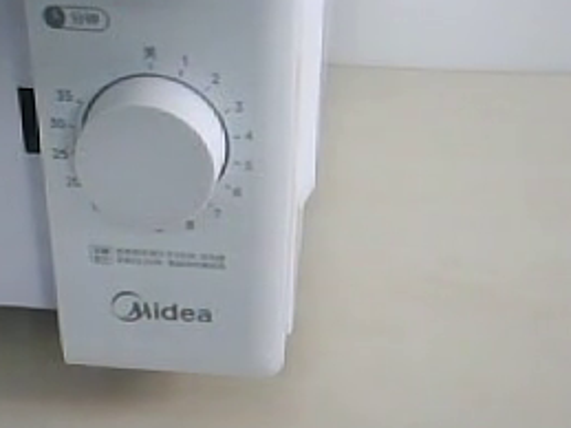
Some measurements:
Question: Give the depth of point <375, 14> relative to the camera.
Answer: Roughly 67.4 cm.

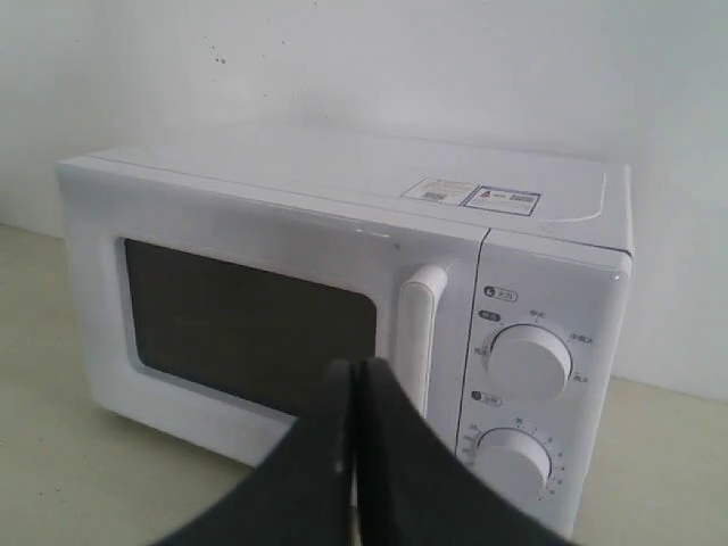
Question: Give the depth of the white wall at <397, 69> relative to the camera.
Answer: Roughly 61.8 cm.

